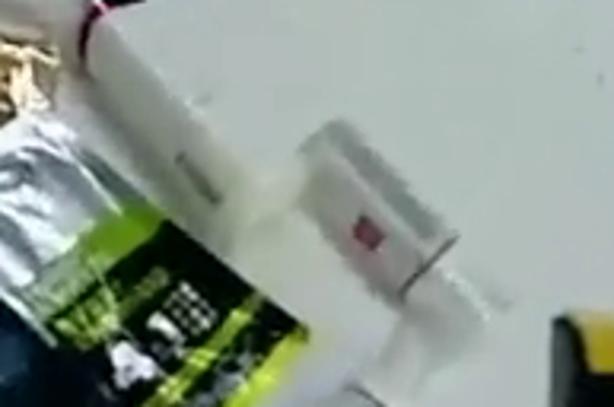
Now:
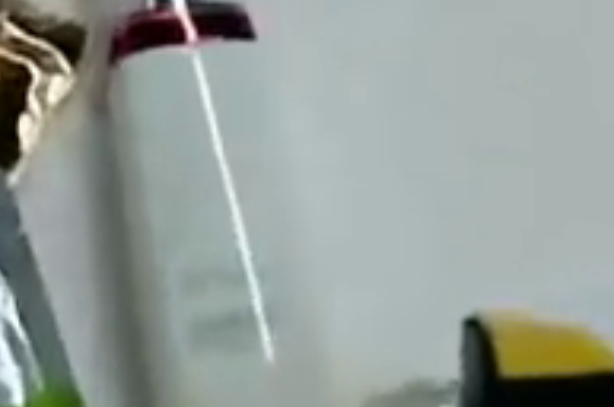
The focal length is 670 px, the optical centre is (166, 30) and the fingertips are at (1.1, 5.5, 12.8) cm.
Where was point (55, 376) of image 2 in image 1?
[126, 194]
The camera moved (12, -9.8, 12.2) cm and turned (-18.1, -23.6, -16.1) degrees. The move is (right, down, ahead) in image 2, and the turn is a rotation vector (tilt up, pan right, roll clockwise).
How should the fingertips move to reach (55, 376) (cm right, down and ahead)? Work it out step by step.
Same point in image 1: (126, 194)
Lens distortion: too large to triangulate
Estimated depth: about 15.3 cm
Right of the camera: about -2.8 cm
Down from the camera: about 8.9 cm
Offset = (right, down, depth) - fingertips = (-2.8, 8.9, 15.3) - (1.1, 5.5, 12.8) = (-3.9, 3.4, 2.5) cm
Would the fingertips close on that exact spot? no
